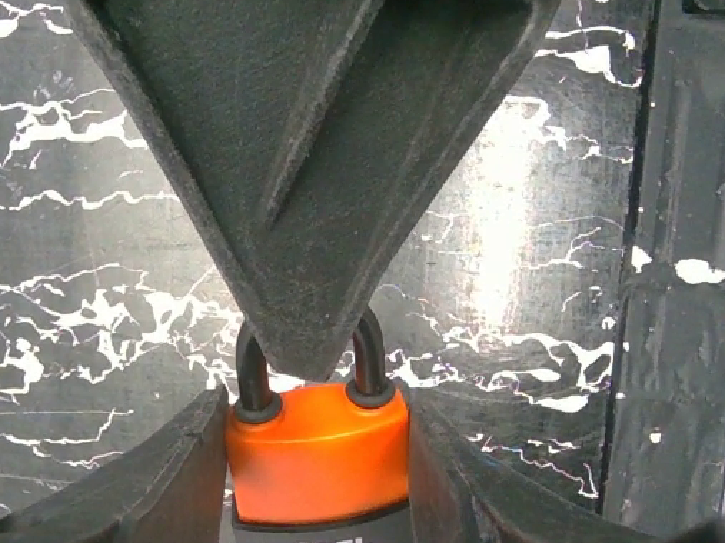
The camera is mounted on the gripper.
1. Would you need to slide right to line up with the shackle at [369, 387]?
yep
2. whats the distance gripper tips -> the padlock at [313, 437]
approx. 17 millimetres
